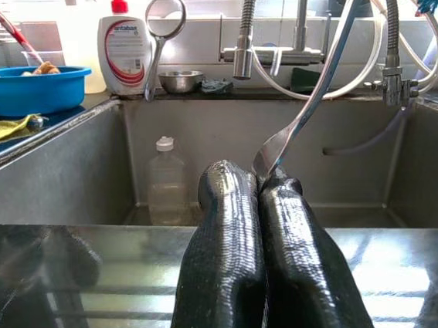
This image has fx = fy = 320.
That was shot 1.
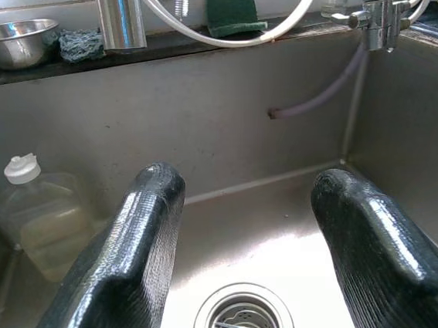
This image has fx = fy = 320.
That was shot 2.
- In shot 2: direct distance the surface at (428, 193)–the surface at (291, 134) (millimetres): 188
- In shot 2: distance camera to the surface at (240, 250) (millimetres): 407
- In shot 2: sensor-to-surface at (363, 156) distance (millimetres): 460
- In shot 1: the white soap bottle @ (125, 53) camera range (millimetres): 531
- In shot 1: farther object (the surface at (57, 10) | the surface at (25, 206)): surface at (57, 10)
